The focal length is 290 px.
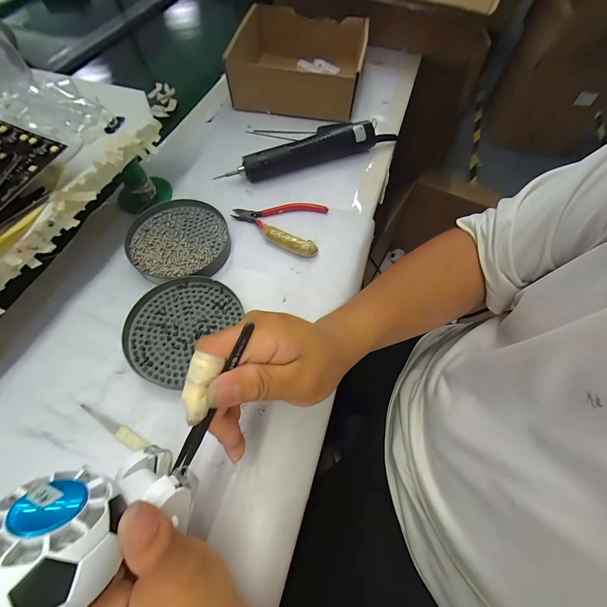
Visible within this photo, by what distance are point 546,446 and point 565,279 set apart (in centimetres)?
12.2

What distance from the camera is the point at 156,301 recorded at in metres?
0.301

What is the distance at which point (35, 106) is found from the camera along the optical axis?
310 millimetres

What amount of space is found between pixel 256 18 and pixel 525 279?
552 mm

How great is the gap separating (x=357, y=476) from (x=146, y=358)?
388mm

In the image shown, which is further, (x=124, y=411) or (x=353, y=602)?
(x=353, y=602)

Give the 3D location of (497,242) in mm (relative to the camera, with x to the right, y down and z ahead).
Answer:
(190, -59, 281)

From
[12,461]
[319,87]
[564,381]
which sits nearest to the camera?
[564,381]

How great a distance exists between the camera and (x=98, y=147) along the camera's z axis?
11.47 inches

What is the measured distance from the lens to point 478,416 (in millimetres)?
262

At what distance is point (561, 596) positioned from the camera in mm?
172

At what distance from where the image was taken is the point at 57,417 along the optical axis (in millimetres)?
254

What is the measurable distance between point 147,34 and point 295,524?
154.8 centimetres

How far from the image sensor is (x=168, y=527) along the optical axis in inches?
5.95

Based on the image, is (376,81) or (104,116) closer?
(104,116)

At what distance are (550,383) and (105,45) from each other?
68.47 inches

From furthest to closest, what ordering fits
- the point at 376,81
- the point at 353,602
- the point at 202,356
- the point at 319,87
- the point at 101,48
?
the point at 101,48 → the point at 376,81 → the point at 319,87 → the point at 353,602 → the point at 202,356

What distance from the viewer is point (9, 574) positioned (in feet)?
0.353

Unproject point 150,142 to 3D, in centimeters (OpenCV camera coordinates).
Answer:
(-17.0, -18.0, 32.1)

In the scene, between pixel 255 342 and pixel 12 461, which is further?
pixel 12 461

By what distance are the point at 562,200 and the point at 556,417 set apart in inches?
6.62

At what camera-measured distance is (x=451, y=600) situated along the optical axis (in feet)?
0.966

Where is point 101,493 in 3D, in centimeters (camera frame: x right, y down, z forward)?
(-10.3, 9.7, 14.6)
